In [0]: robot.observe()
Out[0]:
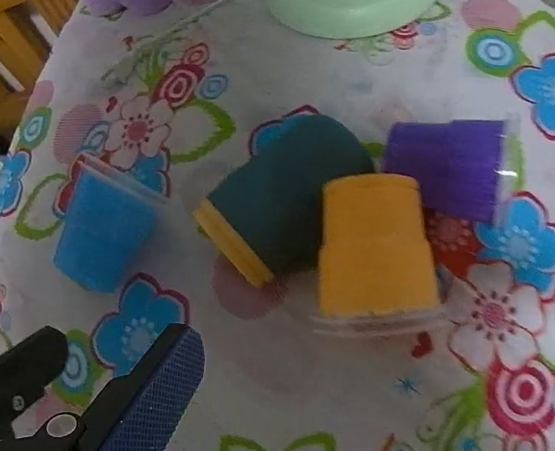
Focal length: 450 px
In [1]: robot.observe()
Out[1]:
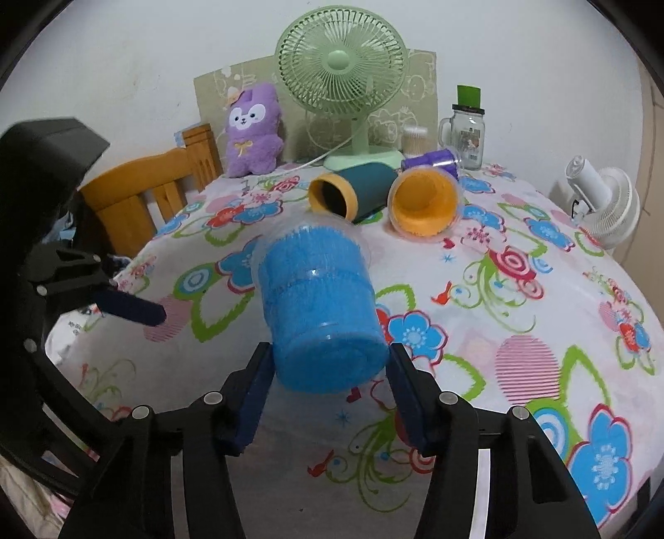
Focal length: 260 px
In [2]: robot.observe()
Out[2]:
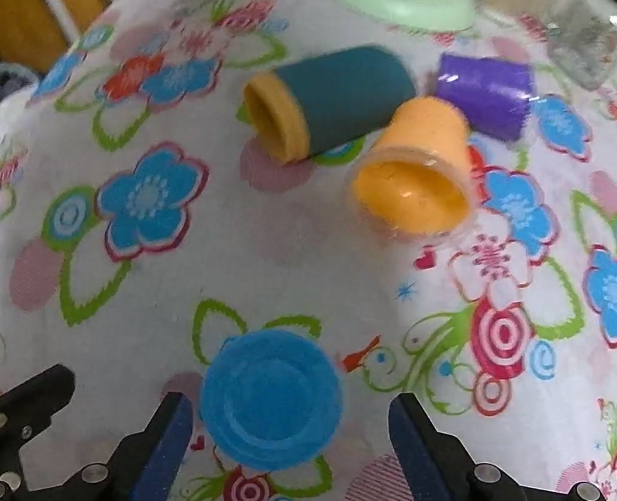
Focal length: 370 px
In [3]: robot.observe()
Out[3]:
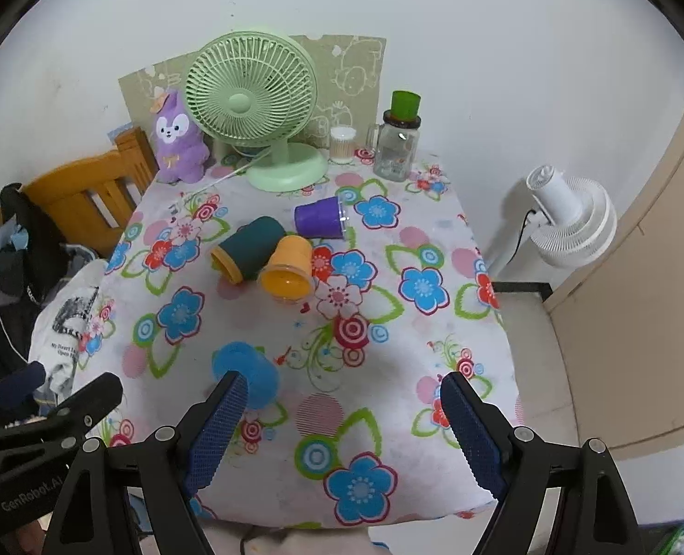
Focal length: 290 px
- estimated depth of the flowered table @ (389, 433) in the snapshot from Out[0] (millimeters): 249
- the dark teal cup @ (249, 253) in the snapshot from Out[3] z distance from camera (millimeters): 389
